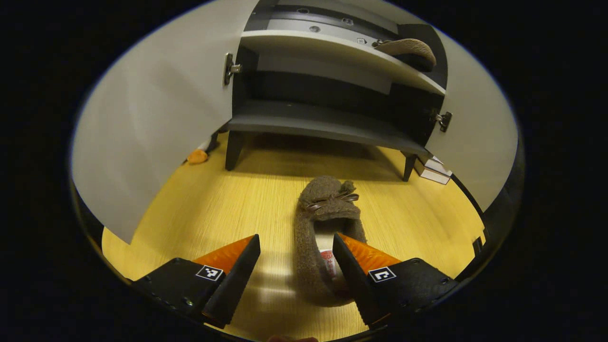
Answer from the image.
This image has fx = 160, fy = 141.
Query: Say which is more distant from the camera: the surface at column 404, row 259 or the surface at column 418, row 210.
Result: surface at column 418, row 210
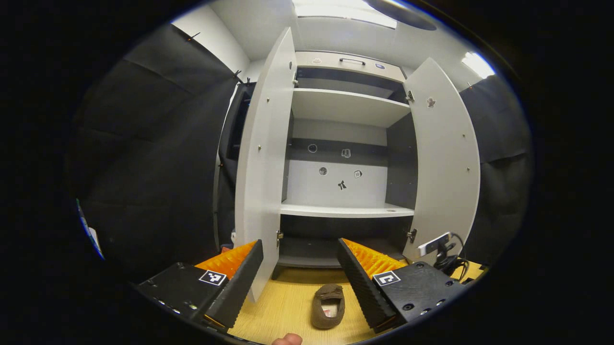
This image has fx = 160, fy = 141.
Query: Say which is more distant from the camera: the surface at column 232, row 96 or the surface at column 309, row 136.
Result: surface at column 232, row 96
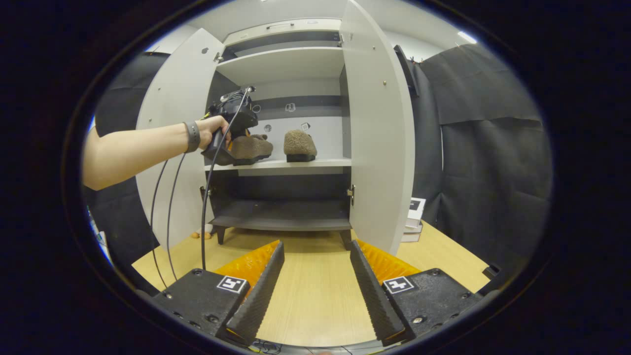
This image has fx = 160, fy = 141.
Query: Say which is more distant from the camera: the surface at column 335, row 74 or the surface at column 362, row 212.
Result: surface at column 335, row 74
